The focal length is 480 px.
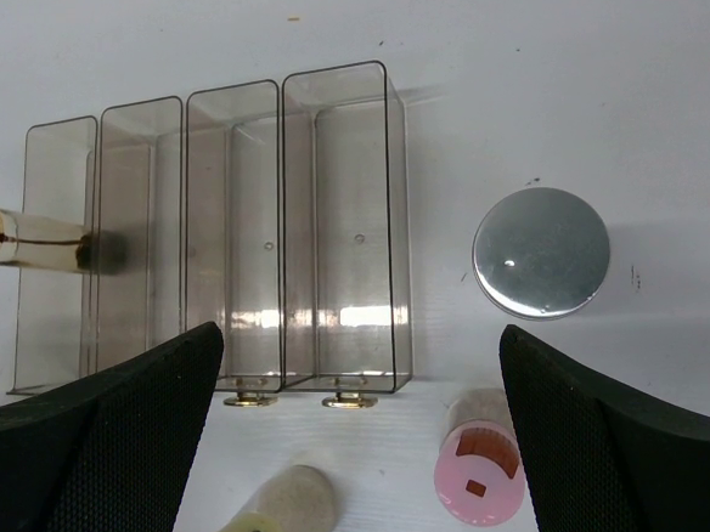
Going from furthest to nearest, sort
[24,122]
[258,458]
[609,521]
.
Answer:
[24,122]
[258,458]
[609,521]

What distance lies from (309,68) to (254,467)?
1.107 ft

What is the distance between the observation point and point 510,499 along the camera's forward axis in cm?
23.4

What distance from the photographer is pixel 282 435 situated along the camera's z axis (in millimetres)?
388

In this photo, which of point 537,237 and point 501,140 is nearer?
point 537,237

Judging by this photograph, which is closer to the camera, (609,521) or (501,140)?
(609,521)

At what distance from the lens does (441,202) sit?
0.367m

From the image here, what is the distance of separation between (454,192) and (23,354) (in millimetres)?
439

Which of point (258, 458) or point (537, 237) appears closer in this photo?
point (537, 237)

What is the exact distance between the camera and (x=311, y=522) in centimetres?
33.2

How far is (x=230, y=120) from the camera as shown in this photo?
42.6 centimetres

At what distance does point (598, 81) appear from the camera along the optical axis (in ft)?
1.118

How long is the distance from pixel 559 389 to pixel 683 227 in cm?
29.1

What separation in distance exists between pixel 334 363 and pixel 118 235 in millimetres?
243

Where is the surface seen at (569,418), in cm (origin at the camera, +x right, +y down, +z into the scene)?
(4.2, 3.0, 9.0)

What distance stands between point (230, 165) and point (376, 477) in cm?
28.8

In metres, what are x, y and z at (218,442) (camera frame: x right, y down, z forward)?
(-0.115, 0.149, 0.405)

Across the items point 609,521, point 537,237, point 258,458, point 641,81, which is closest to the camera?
point 609,521

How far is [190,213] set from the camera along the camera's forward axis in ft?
1.424

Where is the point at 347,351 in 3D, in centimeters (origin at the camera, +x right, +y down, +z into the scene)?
(-0.6, 6.8, 37.8)

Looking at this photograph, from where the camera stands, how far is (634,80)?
334mm

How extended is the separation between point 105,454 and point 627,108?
37.5cm

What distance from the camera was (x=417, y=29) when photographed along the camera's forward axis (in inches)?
15.22
